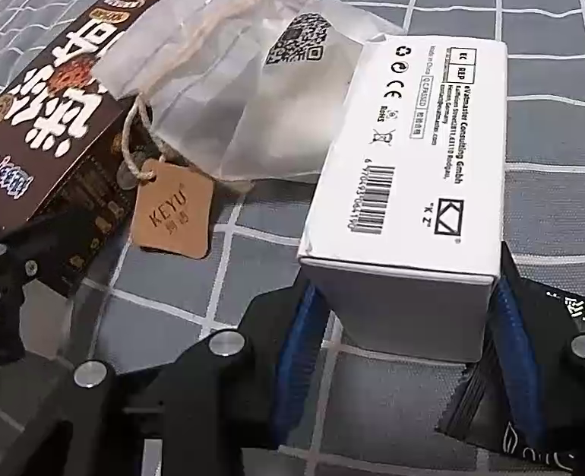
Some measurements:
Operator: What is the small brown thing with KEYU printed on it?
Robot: It is a tag attached to a string.
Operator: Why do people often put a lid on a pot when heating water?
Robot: A lid keeps the heat in, so the water boils sooner.
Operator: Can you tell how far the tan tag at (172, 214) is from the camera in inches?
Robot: 7.1
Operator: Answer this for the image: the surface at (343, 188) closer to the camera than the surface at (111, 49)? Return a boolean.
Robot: True
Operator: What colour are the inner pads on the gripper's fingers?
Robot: The inner pads on the gripper's fingers are blue.
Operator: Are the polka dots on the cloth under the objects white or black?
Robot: The cloth doesn't have polka dots; it is grey with a pattern of pale grid lines.
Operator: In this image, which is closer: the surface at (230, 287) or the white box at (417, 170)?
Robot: white box at (417, 170)
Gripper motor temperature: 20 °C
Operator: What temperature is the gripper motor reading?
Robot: 20 °C
